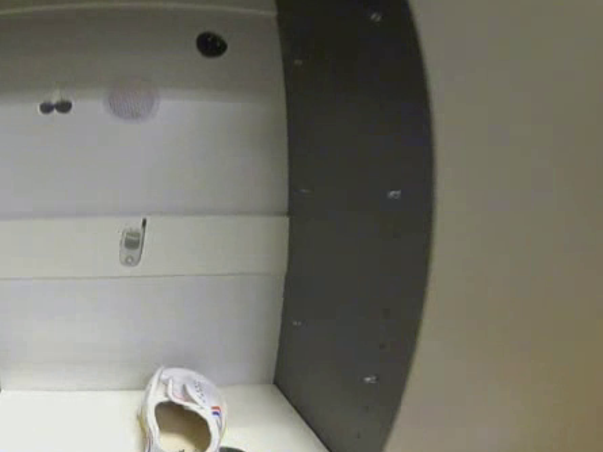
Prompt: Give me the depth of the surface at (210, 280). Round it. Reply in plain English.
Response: Along the camera's viewing axis, the surface at (210, 280) is 47 centimeters out.

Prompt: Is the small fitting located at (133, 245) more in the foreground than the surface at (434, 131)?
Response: No

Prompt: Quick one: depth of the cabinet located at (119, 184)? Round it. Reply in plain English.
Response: The cabinet located at (119, 184) is at a depth of 43 centimeters.

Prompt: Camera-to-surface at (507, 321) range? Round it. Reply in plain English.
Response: The distance between the lens and the surface at (507, 321) is 20 centimeters.

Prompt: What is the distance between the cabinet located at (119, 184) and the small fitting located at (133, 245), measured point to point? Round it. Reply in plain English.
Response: The distance separating the cabinet located at (119, 184) and the small fitting located at (133, 245) is roughly 8 centimeters.

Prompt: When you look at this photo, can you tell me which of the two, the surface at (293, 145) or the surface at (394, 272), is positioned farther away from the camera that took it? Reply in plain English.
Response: Seen from the camera, of the surface at (293, 145) and the surface at (394, 272) the further one is the surface at (293, 145).

